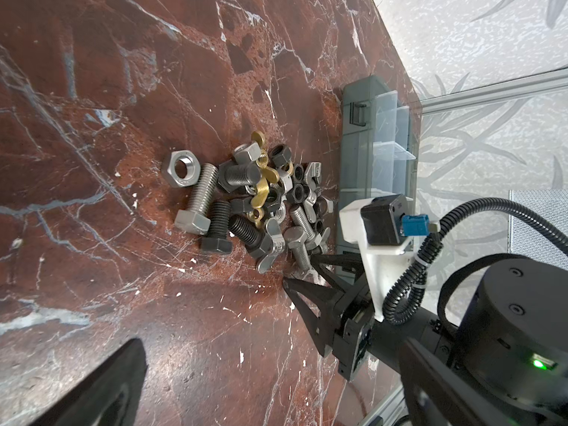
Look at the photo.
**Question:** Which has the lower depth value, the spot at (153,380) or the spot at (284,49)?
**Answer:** the spot at (153,380)

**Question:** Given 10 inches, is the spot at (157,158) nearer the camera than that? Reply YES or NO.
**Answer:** YES

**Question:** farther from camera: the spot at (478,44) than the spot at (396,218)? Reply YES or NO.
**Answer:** YES

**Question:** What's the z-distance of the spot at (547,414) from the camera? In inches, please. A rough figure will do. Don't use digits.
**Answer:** six inches

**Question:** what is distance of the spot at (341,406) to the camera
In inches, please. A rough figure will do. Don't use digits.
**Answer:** sixteen inches

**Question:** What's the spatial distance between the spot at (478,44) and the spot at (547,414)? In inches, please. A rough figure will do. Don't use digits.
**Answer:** twenty-seven inches

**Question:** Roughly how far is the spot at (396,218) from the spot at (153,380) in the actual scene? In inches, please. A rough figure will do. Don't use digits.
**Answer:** eight inches

